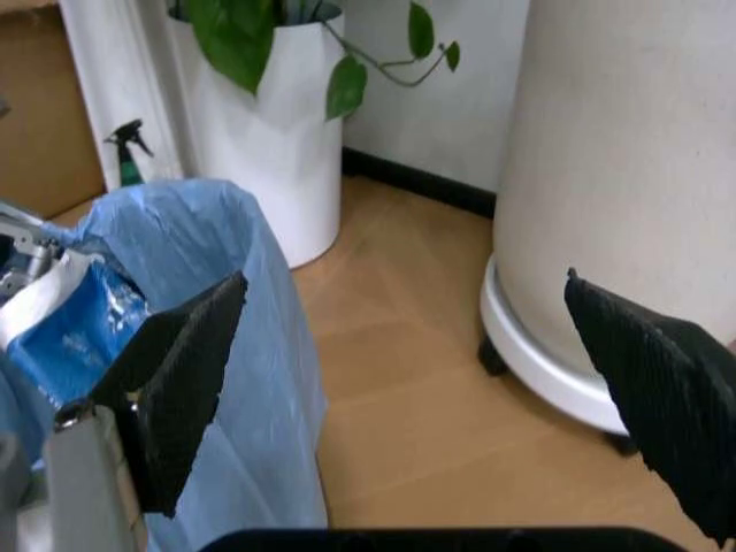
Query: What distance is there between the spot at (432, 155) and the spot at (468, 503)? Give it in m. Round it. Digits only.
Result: 0.76
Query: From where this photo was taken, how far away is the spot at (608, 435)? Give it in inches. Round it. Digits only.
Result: 24
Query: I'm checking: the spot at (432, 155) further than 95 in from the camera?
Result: no
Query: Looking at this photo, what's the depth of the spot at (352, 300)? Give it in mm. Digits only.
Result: 833
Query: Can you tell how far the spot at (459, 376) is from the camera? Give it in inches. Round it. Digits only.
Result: 27
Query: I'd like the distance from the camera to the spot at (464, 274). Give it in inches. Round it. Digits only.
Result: 35
